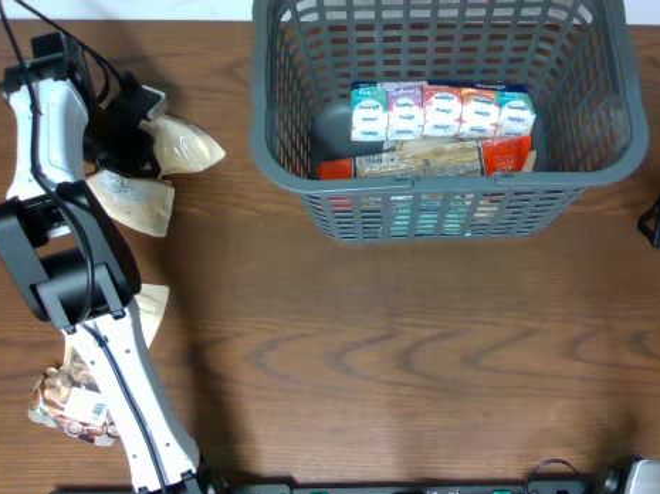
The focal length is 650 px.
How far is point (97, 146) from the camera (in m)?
0.835
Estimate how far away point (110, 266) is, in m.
0.609
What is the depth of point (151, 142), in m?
0.885
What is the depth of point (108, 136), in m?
0.835
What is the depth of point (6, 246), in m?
0.578
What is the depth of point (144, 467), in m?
0.664
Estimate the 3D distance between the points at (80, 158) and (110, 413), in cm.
26.4
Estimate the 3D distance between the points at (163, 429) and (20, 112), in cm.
36.0
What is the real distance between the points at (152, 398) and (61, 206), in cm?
21.2
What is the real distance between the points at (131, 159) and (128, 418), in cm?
38.2
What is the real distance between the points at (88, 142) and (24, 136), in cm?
17.5
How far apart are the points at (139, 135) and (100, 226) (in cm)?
33.2
